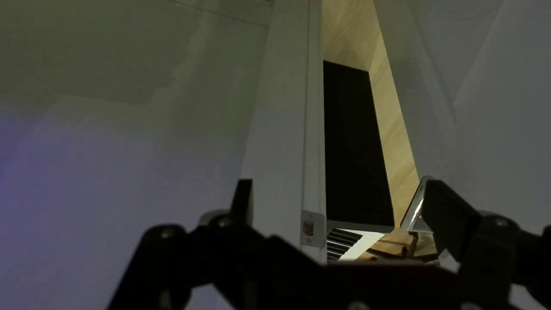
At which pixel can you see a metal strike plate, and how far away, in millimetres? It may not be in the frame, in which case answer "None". 312,227, 474 millimetres
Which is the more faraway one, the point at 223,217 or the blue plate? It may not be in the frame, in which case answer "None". None
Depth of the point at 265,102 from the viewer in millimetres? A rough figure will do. 651 millimetres.
